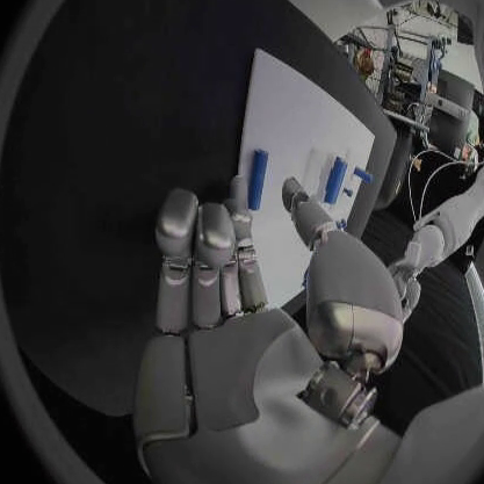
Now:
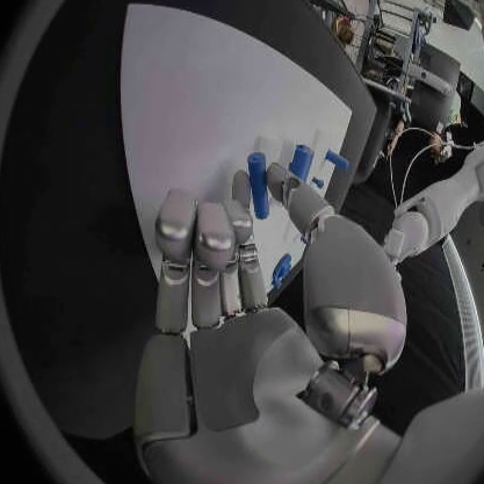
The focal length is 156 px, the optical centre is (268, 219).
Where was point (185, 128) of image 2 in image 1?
[274, 130]
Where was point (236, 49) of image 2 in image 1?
[304, 87]
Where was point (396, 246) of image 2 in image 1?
[414, 257]
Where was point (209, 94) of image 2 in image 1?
[289, 113]
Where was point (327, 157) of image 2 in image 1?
[355, 172]
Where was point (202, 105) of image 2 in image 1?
[285, 118]
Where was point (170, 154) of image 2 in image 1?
[264, 144]
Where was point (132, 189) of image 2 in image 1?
[238, 160]
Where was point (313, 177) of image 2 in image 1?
[344, 187]
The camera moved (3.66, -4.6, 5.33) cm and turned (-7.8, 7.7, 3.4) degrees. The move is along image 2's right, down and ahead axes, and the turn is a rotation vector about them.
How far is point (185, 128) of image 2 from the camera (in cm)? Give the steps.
Match in image 1: (274, 130)
Lens distortion: too large to triangulate
Depth by eye: about 8.7 cm
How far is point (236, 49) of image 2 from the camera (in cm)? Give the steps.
Match in image 1: (304, 87)
Lens distortion: too large to triangulate
Depth by eye: about 8.2 cm
